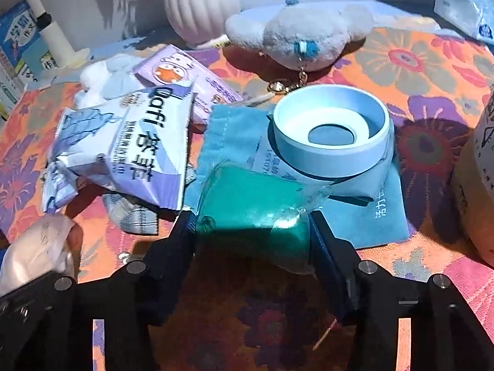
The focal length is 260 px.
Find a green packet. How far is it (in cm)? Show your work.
Pixel: (250, 213)
Edges: (199, 199), (309, 229)
Apparent size = sqrt((309 - 199)**2 + (229 - 199)**2) = 114 px
Physical size ~ 4.9 cm
Distance from the camera = focal length * physical size / apparent size = 260 * 4.9 / 114 = 11.2 cm
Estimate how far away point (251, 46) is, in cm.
20.9
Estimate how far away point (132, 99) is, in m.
0.156
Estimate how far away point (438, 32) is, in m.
0.220
